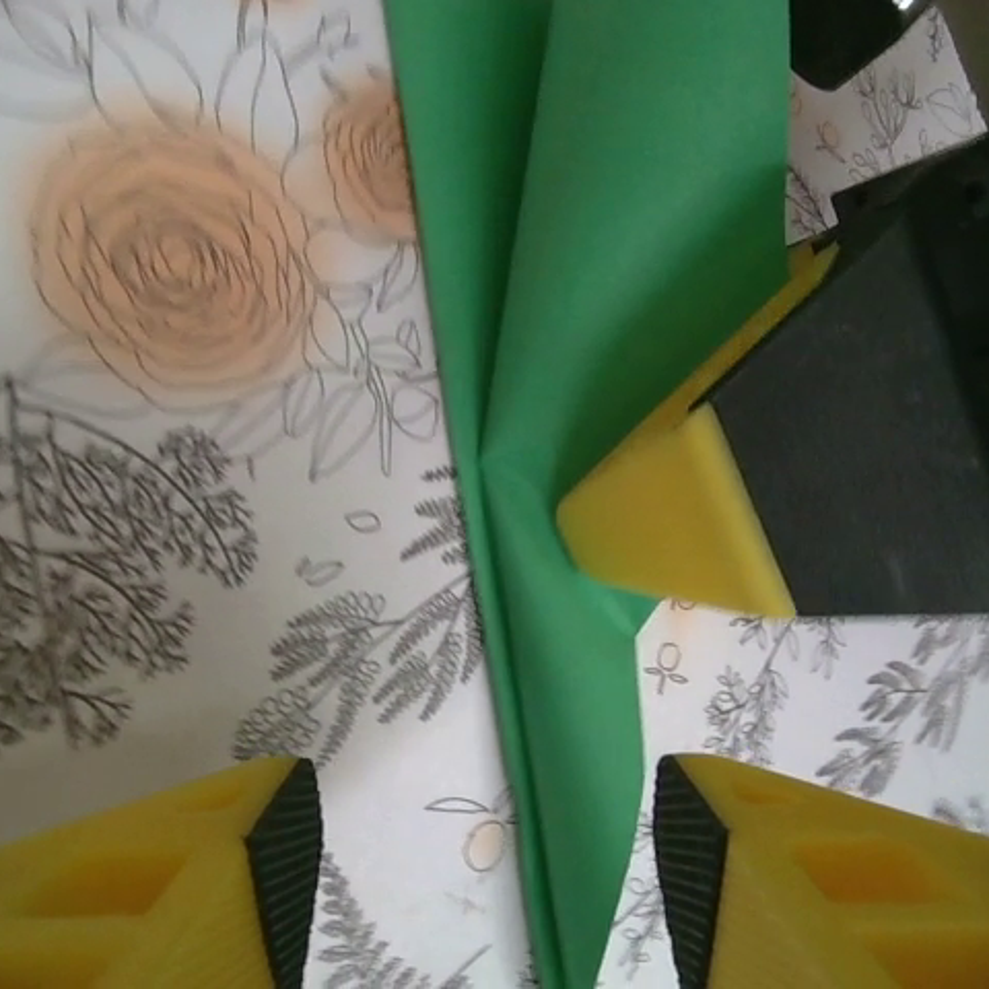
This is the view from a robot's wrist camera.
Input: How far is the green paper at (641,248) in front of your fingers, counting only the gripper's forward direction? I need it in centimetres.
Output: 6 cm.
Input: I need to point straight at the green paper at (641,248). How much left/right, how much up/down? I need it in centimetres.
Output: 2 cm right, then 5 cm up.
